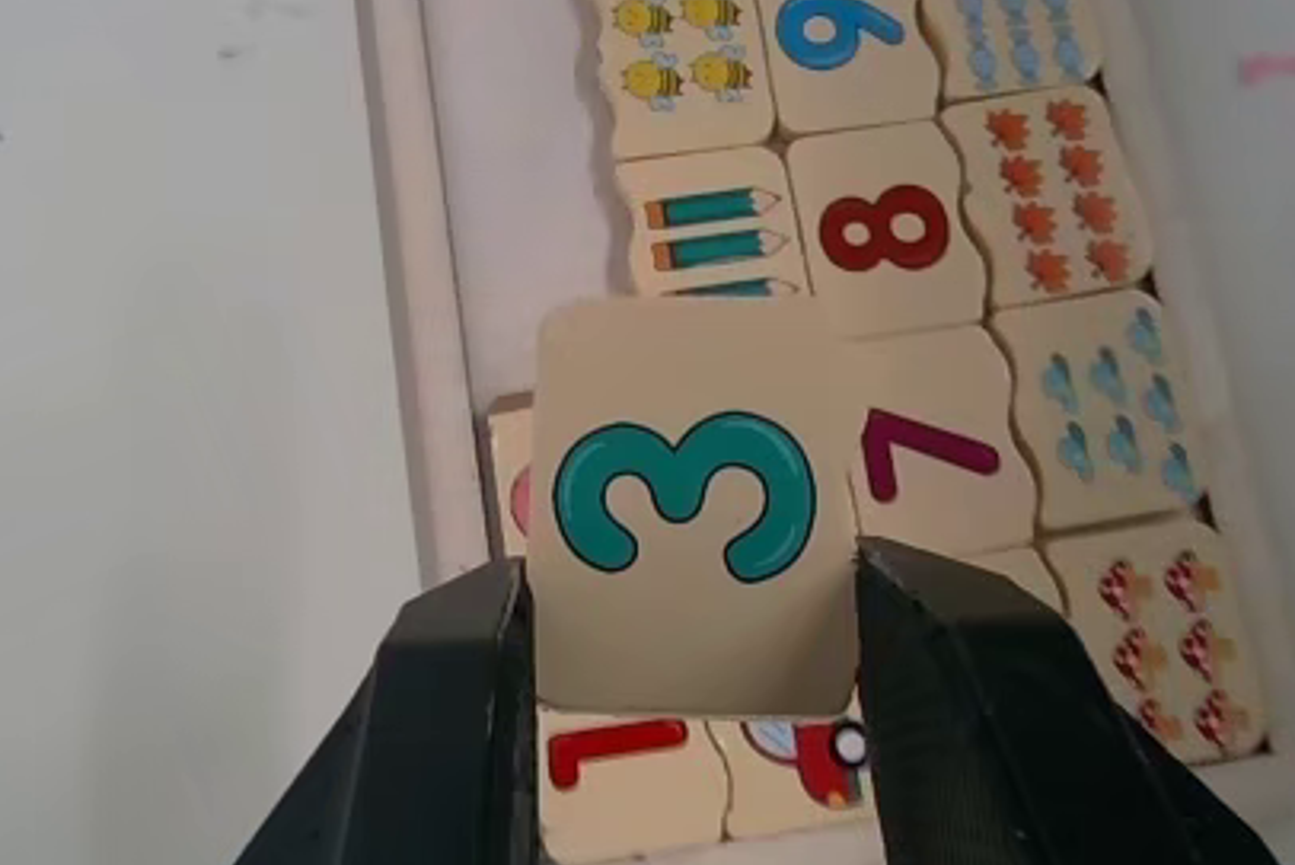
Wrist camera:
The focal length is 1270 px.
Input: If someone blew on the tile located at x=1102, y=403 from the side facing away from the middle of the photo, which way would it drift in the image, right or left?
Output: left
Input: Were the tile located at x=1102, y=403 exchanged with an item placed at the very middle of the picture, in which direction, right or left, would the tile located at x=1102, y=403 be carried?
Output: left
